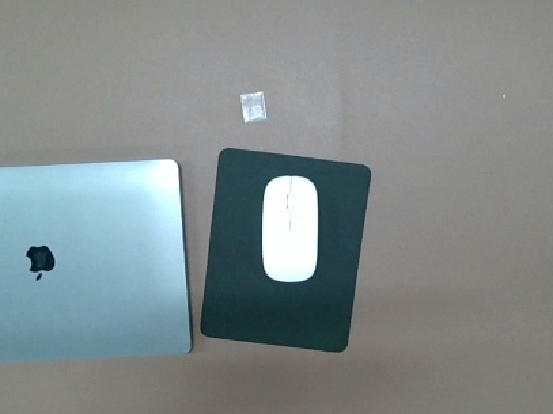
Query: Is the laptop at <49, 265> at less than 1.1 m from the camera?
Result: Yes.
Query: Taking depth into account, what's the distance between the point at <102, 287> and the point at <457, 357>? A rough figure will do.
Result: 0.39 m.
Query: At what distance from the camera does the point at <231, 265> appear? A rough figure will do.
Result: 0.57 m.
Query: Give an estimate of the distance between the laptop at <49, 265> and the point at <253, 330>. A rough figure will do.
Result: 0.23 m.
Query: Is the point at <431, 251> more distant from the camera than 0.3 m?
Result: Yes.
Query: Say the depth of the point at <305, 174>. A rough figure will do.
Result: 0.56 m.
